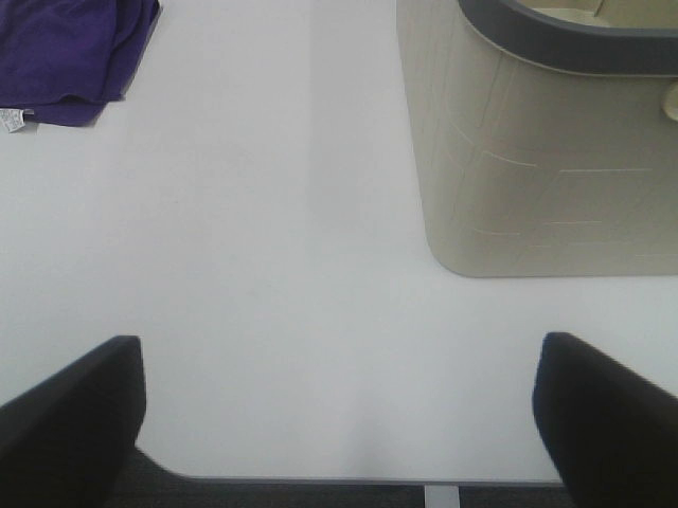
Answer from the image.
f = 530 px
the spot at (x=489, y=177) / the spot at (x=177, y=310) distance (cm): 21.8
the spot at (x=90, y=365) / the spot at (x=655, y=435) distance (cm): 9.6
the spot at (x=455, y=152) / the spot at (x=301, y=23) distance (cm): 30.5
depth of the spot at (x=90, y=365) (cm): 9.8
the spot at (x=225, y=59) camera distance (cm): 49.2
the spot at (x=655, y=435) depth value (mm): 82
